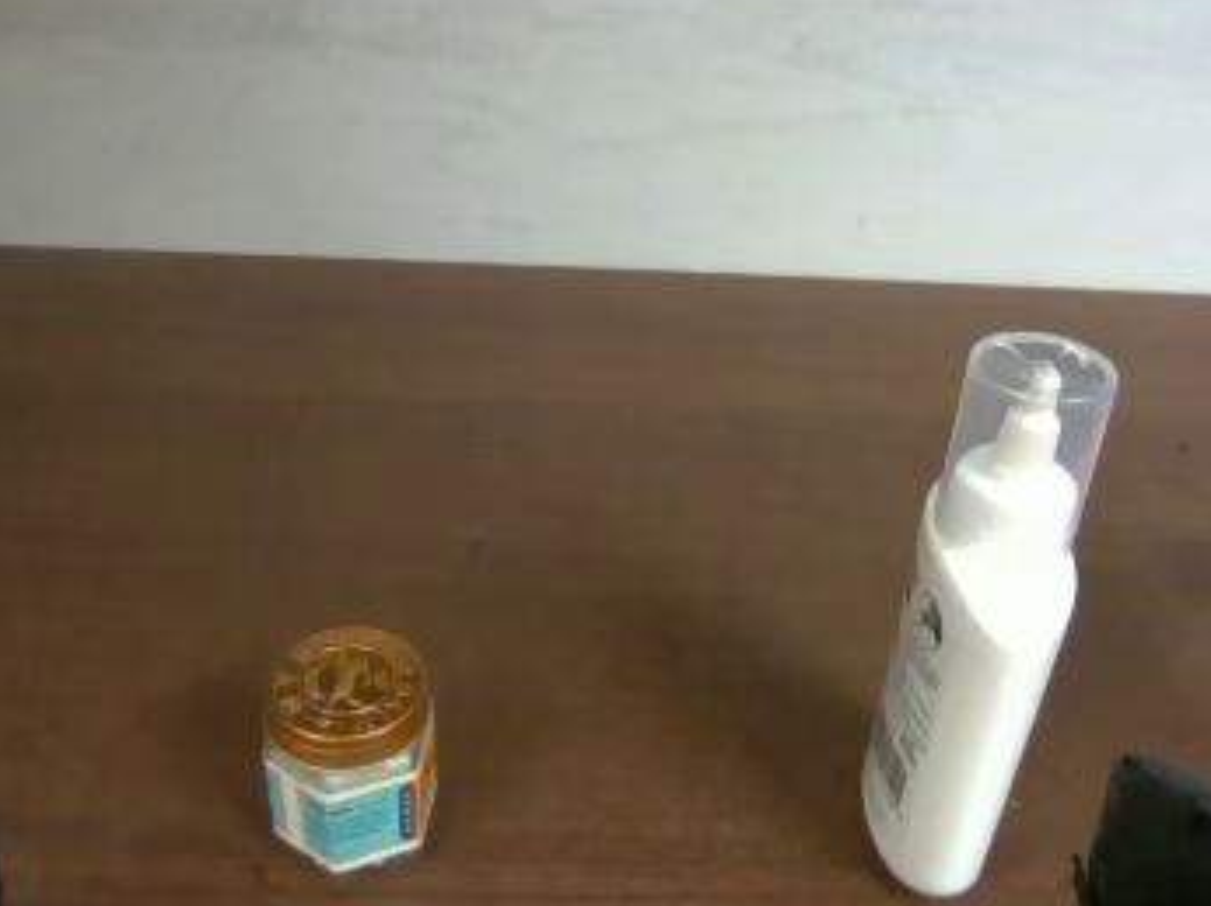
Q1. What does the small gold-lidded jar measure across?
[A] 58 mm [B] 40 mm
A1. [B]

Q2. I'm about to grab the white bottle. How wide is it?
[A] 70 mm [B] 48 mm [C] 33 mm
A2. [C]

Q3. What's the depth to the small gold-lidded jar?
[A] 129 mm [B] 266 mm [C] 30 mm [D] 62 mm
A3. [B]

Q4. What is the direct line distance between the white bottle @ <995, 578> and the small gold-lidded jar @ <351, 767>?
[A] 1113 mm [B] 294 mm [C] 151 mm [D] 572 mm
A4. [C]

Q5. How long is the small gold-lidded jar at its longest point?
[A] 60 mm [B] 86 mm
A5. [A]

